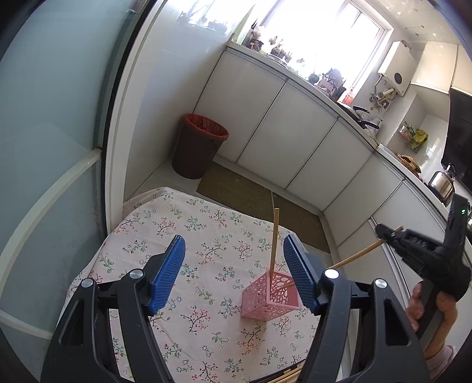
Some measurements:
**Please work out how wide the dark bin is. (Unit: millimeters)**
About 211 mm.

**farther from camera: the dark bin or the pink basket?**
The dark bin.

